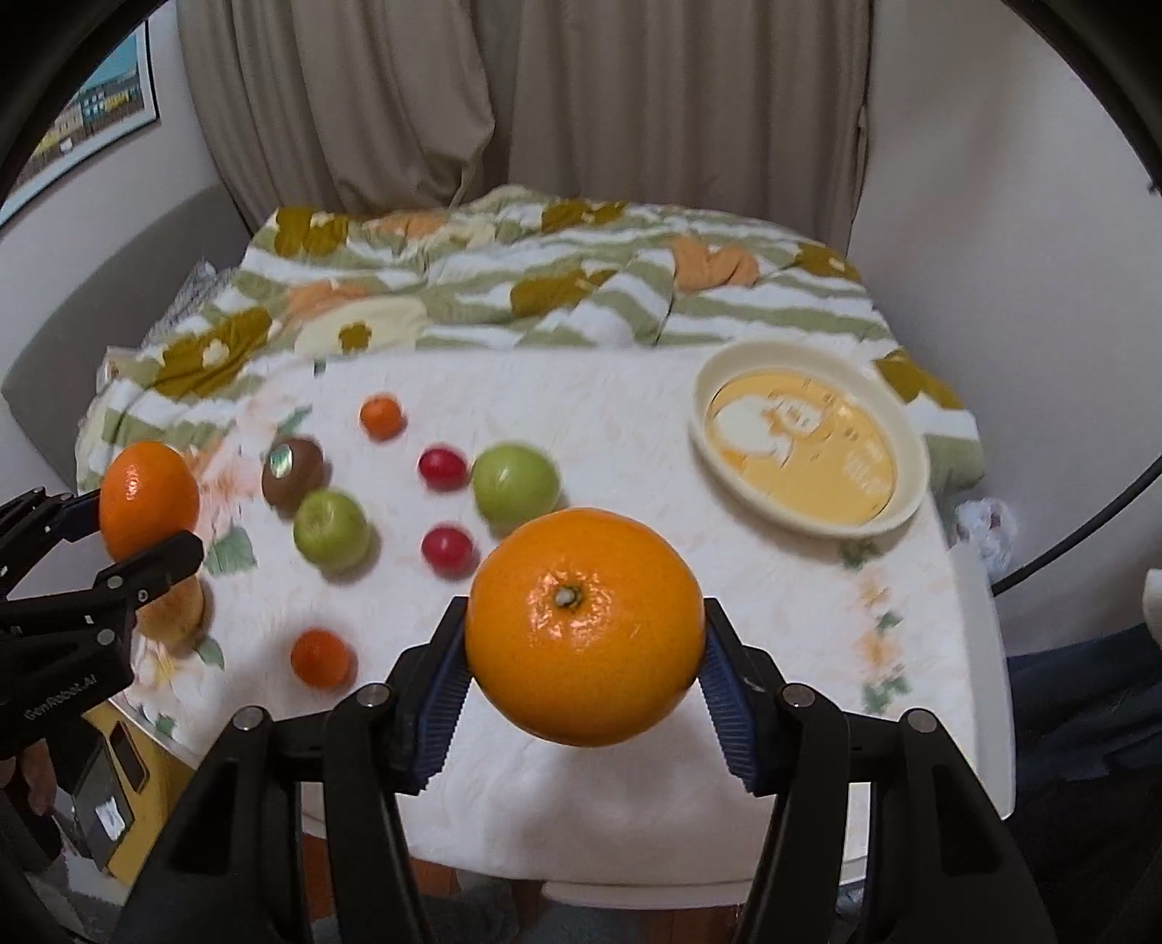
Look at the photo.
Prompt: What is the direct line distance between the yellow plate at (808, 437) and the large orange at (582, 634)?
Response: around 304 mm

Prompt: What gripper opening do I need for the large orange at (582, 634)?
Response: around 53 mm

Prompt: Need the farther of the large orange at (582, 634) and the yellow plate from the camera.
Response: the yellow plate

